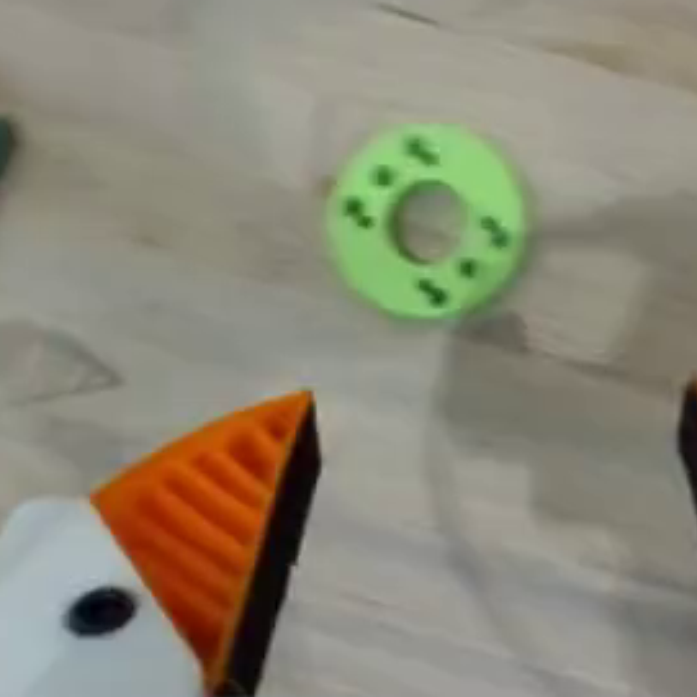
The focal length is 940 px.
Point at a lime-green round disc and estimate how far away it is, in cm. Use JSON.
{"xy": [428, 153], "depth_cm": 43.0}
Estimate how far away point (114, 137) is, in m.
0.45
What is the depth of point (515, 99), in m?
0.43
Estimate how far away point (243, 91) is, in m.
0.44
